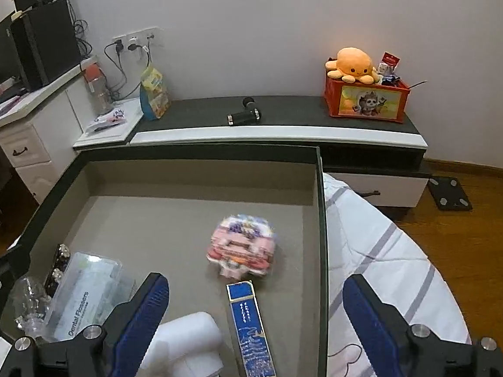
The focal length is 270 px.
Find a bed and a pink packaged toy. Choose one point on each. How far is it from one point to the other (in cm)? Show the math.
Bed: pixel (390, 258), depth ≈ 21.8 cm
Pink packaged toy: pixel (244, 247), depth ≈ 20.9 cm
Offset in the image plane ≈ 13.2 cm
Depth offset = 21.8 - 20.9 = 0.9 cm
Distance = sqrt(offset in the image plane^2 + depth offset^2) = sqrt(13.2^2 + 0.9^2) = 13.2 cm
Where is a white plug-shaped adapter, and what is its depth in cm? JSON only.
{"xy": [190, 354], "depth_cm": 13.3}
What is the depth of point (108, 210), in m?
0.280
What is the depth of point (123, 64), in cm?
104.4
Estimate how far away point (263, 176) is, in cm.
27.1
